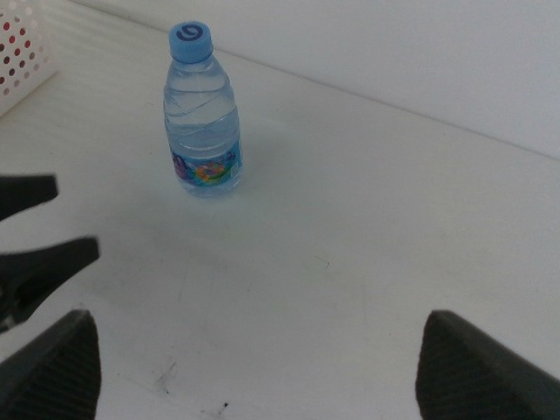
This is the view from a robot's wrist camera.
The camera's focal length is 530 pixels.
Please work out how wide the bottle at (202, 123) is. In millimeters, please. 58 millimeters
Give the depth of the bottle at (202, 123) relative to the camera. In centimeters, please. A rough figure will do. 43 centimeters
